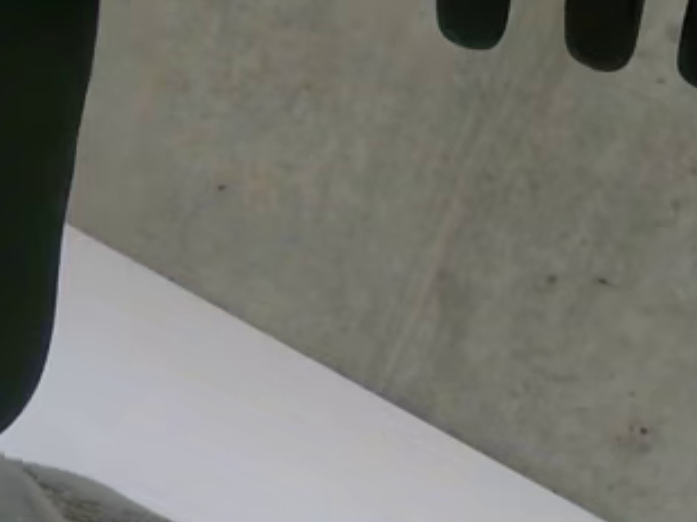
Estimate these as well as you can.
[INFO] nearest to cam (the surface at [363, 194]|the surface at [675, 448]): The surface at [675, 448].
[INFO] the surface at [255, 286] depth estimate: 80 cm.
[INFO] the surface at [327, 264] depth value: 77 cm.
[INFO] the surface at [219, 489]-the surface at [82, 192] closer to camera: The surface at [219, 489].
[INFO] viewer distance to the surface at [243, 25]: 80 cm.
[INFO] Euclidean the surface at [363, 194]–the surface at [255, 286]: 13 cm.
